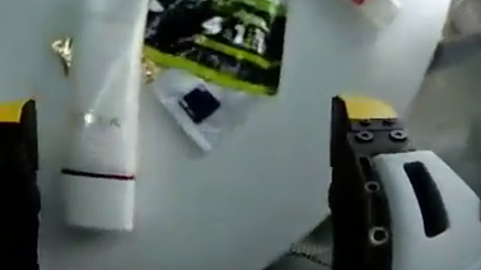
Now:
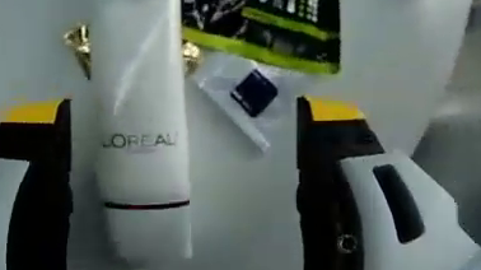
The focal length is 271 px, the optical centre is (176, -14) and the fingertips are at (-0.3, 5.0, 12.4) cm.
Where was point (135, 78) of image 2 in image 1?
[103, 83]
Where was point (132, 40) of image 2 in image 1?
[105, 55]
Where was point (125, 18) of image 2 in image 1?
[100, 36]
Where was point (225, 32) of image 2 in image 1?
[180, 55]
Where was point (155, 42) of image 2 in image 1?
[123, 58]
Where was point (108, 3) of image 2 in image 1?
[89, 26]
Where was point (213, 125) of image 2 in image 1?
[161, 126]
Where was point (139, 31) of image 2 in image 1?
[111, 49]
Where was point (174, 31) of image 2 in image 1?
[137, 50]
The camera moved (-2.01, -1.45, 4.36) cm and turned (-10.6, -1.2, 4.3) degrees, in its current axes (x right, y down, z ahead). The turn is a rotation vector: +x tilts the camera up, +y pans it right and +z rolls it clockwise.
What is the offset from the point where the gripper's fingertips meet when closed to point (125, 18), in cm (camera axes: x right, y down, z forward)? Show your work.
Match in image 1: (100, 36)
Lens distortion: small
Without the rotation = (100, 36) rotated by (10.6, 1.2, -4.3) degrees = (109, -10)
Parallax in y = -10 - 18 = -28 px
Pixels from centre = -10 - (-14) = 4 px
Depth = (focal length × move down - pixels from centre × move ahead) / parallax = (271 × (-1.45) - 4 × 4.36) / (-28) = (-392.95 - 17.44) / (-28) = -410.39 / (-28) = 14.7 cm
Right of the camera = (x - centre x) × depth / focal length = (125 - 176) × 14.7 / 271 = -2.8 cm
Down from the camera = (y - centre y) × depth / focal length = (18 - (-14)) × 14.7 / 271 = 1.7 cm
Offset = (right, down, depth) - fingertips = (-2.8, 1.7, 14.7) - (-0.3, 5.0, 12.4) = (-2.5, -3.3, 2.3) cm
If I closed now, would that point be between the fingertips? no
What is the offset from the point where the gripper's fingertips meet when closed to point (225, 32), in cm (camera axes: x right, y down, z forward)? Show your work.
Match in image 1: (180, 55)
Lens distortion: small
Without the rotation = (180, 55) rotated by (10.6, 1.2, -4.3) degrees = (189, 3)
Parallax in x = 189 - 225 = -36 px
Pixels from centre = 189 - 176 = 13 px
Depth = (focal length × move right - pixels from centre × move ahead) / parallax = (271 × (-2.01) - 13 × 4.36) / (-36) = (-544.71 - 56.68) / (-36) = -601.39 / (-36) = 16.7 cm
Right of the camera = (x - centre x) × depth / focal length = (225 - 176) × 16.7 / 271 = 3.0 cm
Down from the camera = (y - centre y) × depth / focal length = (32 - (-14)) × 16.7 / 271 = 2.8 cm
Offset = (right, down, depth) - fingertips = (3.0, 2.8, 16.7) - (-0.3, 5.0, 12.4) = (3.3, -2.2, 4.3) cm
If I closed now, would that point be between the fingertips? no
